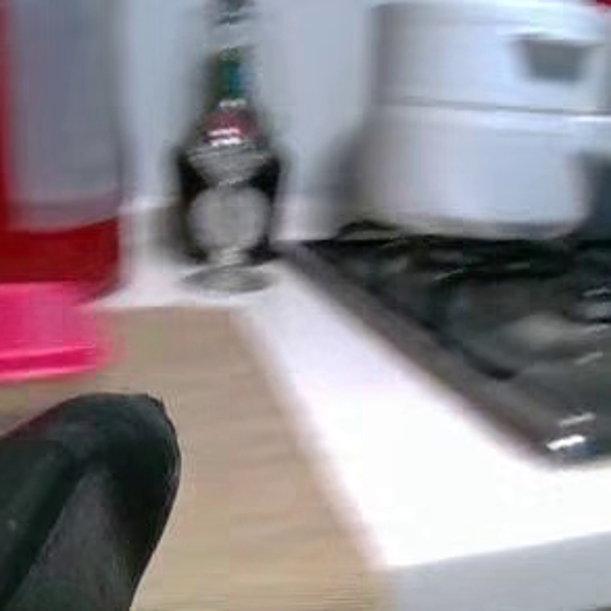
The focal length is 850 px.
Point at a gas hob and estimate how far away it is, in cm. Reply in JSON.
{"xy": [559, 338], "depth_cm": 51.4}
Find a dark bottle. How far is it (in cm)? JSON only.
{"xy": [230, 167], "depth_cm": 63.7}
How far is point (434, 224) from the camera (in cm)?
64.2
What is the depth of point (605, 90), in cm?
65.4
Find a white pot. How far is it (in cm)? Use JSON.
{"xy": [457, 49], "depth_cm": 60.8}
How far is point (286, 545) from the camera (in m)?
0.285
